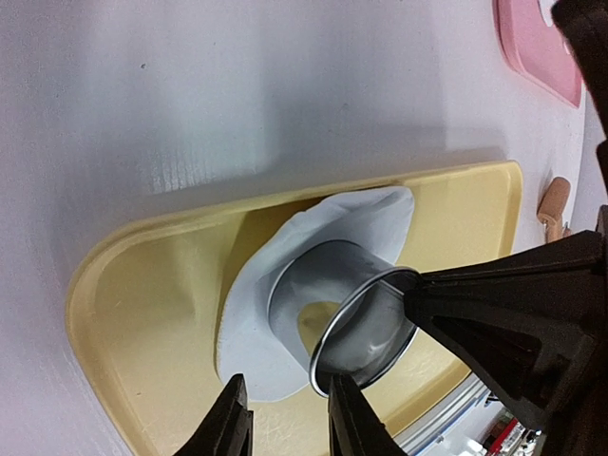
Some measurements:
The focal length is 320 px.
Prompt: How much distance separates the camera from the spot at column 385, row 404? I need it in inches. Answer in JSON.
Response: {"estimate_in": 8.7}

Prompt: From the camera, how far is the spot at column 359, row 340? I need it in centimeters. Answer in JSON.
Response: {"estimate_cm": 13.1}

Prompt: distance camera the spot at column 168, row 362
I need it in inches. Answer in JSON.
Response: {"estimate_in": 4.5}

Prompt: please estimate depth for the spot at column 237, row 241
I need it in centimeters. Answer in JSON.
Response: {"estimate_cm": 11.7}

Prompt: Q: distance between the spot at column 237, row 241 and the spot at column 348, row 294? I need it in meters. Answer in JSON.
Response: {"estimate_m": 0.044}

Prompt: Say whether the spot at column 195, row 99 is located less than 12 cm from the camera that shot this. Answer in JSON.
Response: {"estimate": true}

